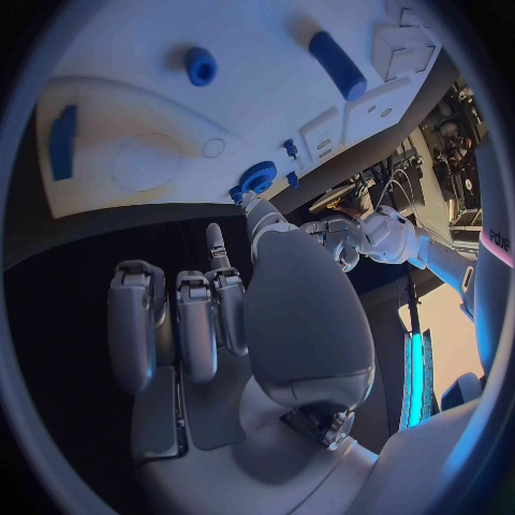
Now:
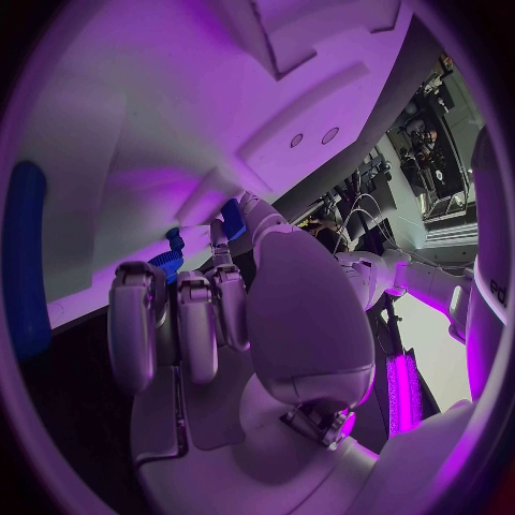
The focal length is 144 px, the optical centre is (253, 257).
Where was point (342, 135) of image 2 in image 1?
[391, 116]
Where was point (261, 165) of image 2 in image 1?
[351, 118]
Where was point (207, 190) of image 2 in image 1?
[328, 119]
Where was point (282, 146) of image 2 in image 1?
[364, 111]
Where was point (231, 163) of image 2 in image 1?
[340, 110]
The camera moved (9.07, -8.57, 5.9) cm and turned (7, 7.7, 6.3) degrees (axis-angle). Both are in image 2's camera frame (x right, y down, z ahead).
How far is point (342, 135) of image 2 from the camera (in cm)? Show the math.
Same point in image 1: (391, 116)
Lens distortion: too large to triangulate
Depth ~ 13.2 cm
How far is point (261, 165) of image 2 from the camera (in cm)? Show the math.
Same point in image 1: (351, 118)
Lens distortion: too large to triangulate
Depth ~ 10.9 cm
